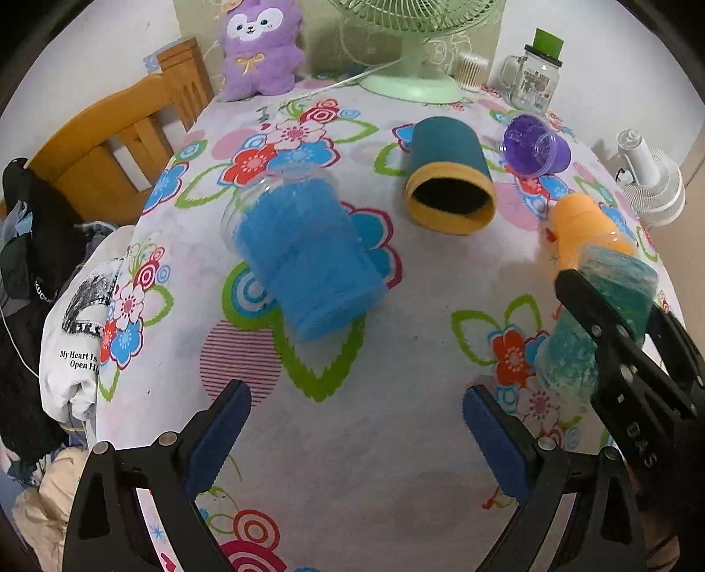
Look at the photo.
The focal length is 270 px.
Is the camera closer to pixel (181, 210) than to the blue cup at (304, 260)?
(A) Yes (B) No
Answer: (B)
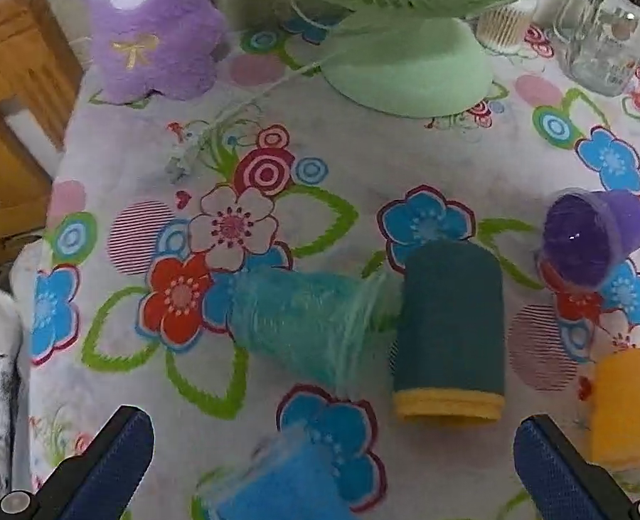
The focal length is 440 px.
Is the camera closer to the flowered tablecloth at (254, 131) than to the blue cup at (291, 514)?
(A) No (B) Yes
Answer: (A)
